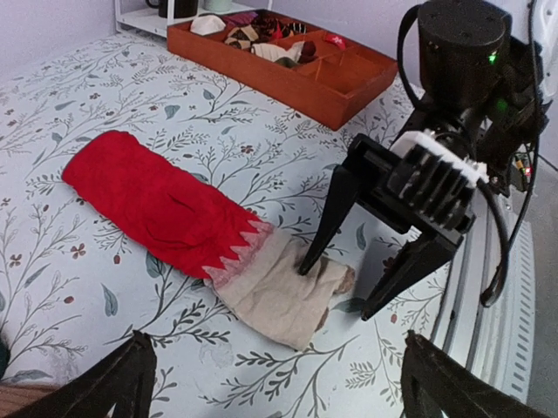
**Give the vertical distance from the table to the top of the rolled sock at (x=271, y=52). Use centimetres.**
6.0 cm

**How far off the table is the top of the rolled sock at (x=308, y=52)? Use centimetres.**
7.0 cm

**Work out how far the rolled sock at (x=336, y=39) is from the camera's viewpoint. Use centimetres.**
50.0 cm

